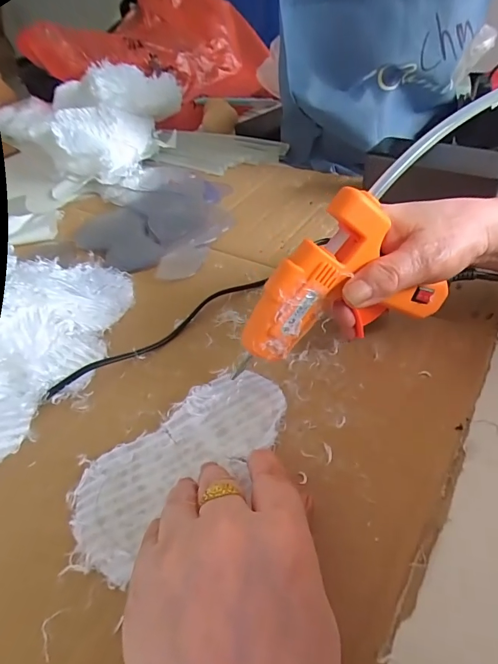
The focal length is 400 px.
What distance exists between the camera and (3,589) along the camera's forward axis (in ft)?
0.67

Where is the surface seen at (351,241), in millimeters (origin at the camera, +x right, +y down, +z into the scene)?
(60, -53, 238)

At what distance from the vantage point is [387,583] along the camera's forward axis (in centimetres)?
19.0

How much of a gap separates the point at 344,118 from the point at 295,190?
9.3 centimetres

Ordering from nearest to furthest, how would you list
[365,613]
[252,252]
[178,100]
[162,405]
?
[365,613]
[162,405]
[252,252]
[178,100]

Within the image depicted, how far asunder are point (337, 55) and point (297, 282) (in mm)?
326

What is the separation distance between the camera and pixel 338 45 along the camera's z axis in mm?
412

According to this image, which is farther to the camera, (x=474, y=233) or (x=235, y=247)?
(x=235, y=247)

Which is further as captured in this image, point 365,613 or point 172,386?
point 172,386

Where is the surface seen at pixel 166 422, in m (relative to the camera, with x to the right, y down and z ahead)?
(-0.053, 0.058, 0.258)

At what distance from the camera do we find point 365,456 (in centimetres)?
23.3

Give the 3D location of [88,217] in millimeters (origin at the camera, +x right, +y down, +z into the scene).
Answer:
(-198, -142, 500)

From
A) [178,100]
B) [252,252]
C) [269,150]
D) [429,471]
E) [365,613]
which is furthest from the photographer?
[178,100]

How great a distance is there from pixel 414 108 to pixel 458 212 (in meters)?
0.31

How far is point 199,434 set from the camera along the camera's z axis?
10.01 inches

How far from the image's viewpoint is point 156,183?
0.51 m

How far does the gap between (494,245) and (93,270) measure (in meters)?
0.34

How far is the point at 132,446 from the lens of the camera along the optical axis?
9.89 inches

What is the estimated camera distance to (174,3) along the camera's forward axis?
84.6cm

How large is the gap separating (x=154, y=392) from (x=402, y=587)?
18.4 cm

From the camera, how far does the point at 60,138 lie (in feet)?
1.75

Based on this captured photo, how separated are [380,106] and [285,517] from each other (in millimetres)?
451

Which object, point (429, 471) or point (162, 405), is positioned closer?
point (429, 471)
